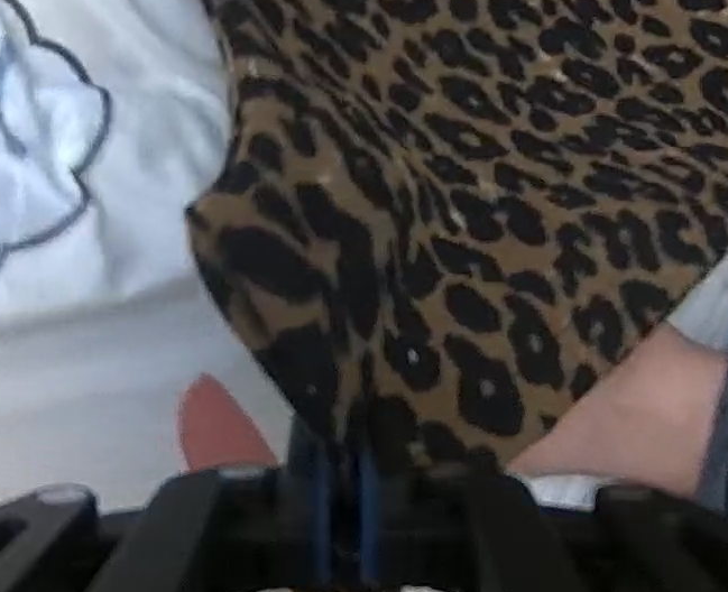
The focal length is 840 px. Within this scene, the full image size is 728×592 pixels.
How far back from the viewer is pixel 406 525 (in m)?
0.102

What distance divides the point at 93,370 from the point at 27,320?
3.4 cm

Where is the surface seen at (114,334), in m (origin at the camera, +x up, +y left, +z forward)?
(-0.015, 0.094, 0.305)

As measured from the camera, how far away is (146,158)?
0.976ft

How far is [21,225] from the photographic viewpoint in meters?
0.272

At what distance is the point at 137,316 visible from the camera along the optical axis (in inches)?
12.19

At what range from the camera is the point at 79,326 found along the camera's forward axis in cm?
29.5

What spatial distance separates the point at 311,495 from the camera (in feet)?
0.357

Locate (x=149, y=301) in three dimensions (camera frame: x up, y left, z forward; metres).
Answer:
(-0.003, 0.081, 0.311)

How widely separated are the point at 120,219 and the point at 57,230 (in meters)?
0.025

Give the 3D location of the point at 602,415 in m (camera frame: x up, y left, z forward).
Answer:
(-0.062, -0.122, 0.414)

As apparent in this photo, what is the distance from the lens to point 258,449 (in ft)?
1.155

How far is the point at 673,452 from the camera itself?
41.4 centimetres

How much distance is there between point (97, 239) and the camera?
290 millimetres
